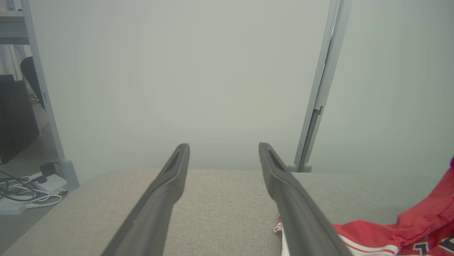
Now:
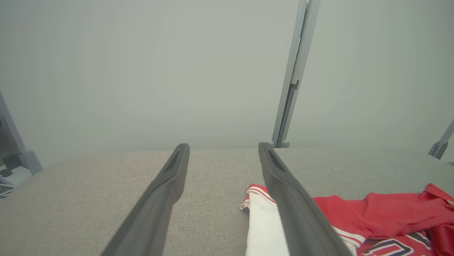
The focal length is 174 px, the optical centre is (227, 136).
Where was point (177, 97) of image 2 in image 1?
[206, 118]
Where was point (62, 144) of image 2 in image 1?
[98, 156]
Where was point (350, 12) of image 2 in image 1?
[373, 44]
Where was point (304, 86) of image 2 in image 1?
[327, 112]
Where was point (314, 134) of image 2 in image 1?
[337, 159]
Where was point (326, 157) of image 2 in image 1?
[353, 184]
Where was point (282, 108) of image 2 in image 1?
[305, 133]
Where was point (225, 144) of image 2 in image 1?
[248, 164]
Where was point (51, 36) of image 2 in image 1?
[102, 63]
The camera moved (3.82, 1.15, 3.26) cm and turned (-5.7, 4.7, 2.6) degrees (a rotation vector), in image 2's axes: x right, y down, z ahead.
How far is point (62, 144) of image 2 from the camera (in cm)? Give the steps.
Same point in image 1: (98, 156)
Lens distortion: too large to triangulate
Depth ≈ 61.8 cm
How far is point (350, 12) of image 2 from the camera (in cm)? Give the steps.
Same point in image 1: (373, 44)
Lens distortion: too large to triangulate
Depth ≈ 58.5 cm
